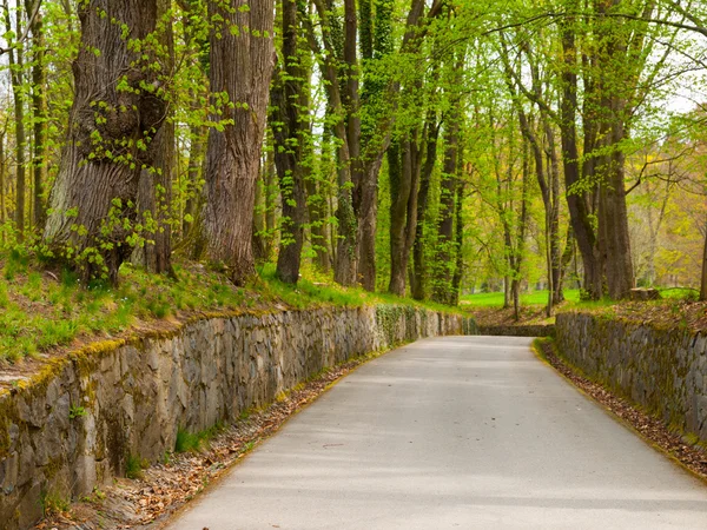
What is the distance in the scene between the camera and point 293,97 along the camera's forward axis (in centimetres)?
1608

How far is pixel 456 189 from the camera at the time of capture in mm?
39188

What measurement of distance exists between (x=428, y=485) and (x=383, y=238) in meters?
31.0

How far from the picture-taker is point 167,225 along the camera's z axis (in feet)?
34.2

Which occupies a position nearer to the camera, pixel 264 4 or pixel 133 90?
pixel 133 90

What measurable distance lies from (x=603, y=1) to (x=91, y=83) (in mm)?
11208

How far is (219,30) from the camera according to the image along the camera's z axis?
12.0 m

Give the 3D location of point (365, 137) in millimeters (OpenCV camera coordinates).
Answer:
(373, -3854, 23734)

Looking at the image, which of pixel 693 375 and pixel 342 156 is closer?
pixel 693 375

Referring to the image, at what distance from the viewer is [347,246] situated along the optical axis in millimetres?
21359

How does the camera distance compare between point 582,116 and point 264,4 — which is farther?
point 582,116

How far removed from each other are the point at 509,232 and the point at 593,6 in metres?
23.8

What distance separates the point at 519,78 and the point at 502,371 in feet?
44.9

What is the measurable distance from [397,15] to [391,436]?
921 inches

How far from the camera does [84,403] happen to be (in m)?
5.68

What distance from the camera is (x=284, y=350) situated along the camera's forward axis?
12.2 m

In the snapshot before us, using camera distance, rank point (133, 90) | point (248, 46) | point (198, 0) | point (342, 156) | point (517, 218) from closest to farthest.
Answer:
1. point (133, 90)
2. point (198, 0)
3. point (248, 46)
4. point (342, 156)
5. point (517, 218)

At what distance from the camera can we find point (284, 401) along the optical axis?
1174 cm

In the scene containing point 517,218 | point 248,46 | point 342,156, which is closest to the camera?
point 248,46

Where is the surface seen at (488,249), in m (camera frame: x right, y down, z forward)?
(8.08, -0.95, 47.12)

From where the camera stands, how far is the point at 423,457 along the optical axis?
7.96 m

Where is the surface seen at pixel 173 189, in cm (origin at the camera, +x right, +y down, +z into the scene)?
(-297, -126, 1303)

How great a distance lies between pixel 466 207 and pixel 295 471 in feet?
133
